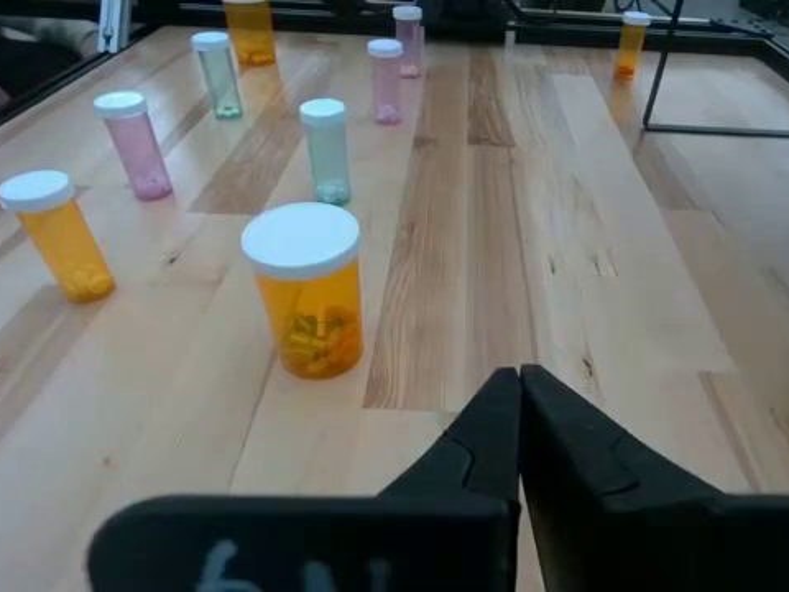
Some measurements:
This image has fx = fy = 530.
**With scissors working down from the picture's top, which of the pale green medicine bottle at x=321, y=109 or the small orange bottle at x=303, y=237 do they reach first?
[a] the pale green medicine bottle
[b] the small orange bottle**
a

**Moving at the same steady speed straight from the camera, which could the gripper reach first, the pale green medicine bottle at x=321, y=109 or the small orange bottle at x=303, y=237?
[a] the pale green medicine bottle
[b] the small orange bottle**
b

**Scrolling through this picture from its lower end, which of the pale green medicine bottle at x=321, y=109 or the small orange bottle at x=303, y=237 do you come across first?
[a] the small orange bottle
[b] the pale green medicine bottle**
a

